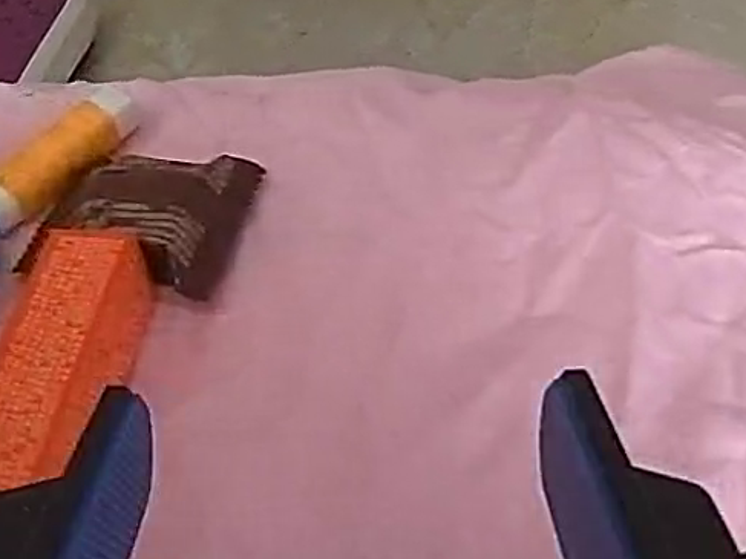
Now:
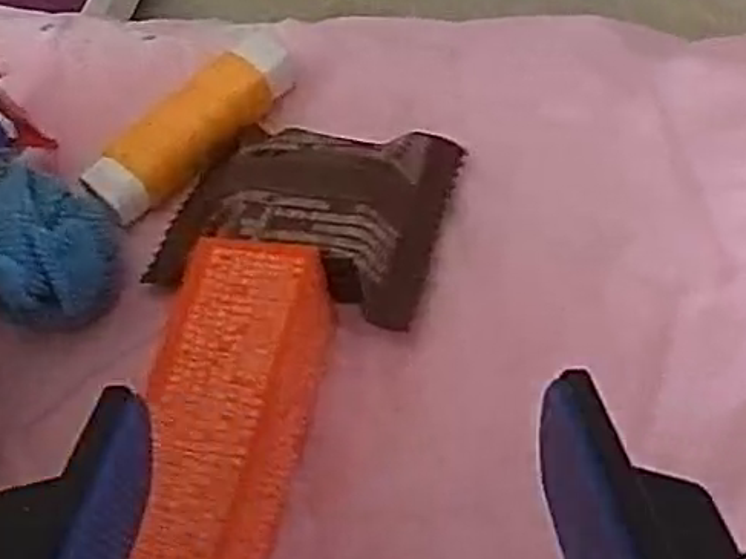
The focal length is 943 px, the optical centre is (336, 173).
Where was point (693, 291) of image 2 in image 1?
[432, 264]
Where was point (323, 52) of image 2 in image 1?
[163, 102]
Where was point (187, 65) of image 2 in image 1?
[56, 112]
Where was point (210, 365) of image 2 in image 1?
[48, 318]
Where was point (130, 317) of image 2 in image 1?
[2, 297]
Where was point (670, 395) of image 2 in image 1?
[403, 342]
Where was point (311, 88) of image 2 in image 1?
[152, 129]
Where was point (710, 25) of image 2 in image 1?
hidden
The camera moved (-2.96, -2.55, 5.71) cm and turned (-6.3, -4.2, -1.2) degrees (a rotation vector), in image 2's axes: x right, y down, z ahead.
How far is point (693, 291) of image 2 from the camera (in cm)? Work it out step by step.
Same point in image 1: (432, 264)
Lens distortion: too large to triangulate
Depth ≈ 17.7 cm
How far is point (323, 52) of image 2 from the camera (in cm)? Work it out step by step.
Same point in image 1: (163, 102)
Lens distortion: small
With the camera's turn undone = (163, 102) rotated by (6.3, 4.2, 1.2) degrees = (234, -5)
Shift in x = 234 - 323 = -89 px
Pixels from centre = 234 - 336 = -102 px
Depth = (focal length × move right - pixels from centre × move ahead) / shift = (943 × (-2.96) - (-102) × 5.71) / (-89) = (-2791.28 - (-582.42)) / (-89) = -2208.86 / (-89) = 24.8 cm
